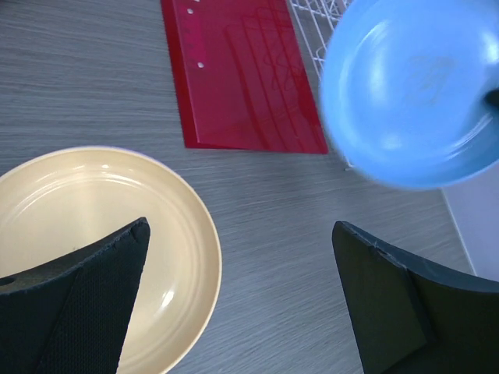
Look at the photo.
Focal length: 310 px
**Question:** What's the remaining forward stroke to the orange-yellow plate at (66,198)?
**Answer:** 7.9 cm

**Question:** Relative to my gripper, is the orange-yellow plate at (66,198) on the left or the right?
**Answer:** left

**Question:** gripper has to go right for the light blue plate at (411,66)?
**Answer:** yes

